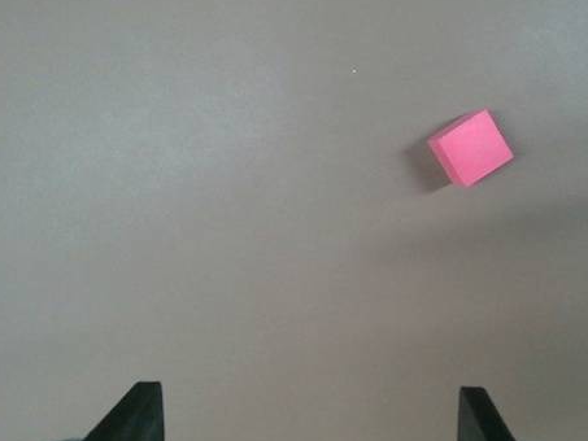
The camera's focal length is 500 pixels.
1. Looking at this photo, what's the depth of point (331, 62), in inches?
22.2 in
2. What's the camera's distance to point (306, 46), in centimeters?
56.5 cm
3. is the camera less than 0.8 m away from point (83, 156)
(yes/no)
yes
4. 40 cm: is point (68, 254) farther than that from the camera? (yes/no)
yes
